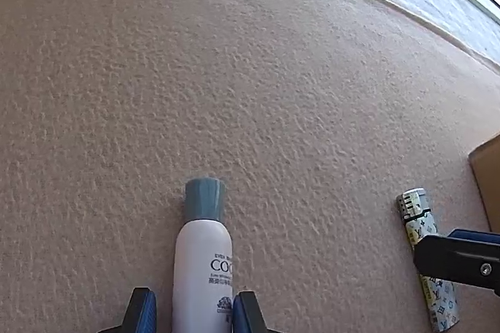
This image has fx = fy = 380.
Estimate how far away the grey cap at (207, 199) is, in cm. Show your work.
Actual span ~ 1.5 cm
Edge pixels: (184, 199), (224, 199)
Apparent span = 224 - 184 = 40 px
Depth = focal length * actual span / apparent span = 380 * 1.5 / 40 = 14.2 cm
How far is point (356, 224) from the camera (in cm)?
17.5
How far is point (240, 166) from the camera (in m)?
0.165
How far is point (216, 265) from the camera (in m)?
0.122
